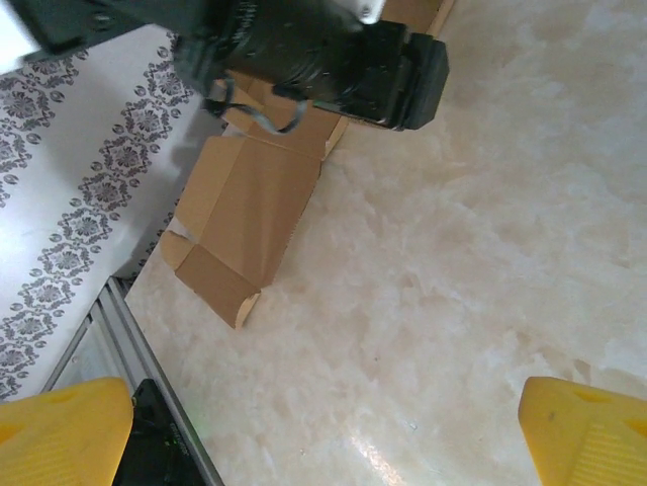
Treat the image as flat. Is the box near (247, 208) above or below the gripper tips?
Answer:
In the image, the box near (247, 208) is above the gripper tips.
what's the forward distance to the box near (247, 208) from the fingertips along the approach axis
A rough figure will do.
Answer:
Roughly 0.38 m ahead of the tips.
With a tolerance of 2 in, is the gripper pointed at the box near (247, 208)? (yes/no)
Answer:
No.
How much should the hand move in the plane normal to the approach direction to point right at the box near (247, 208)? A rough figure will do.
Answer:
You'd move 0.09 m to the left and 0.09 m down.
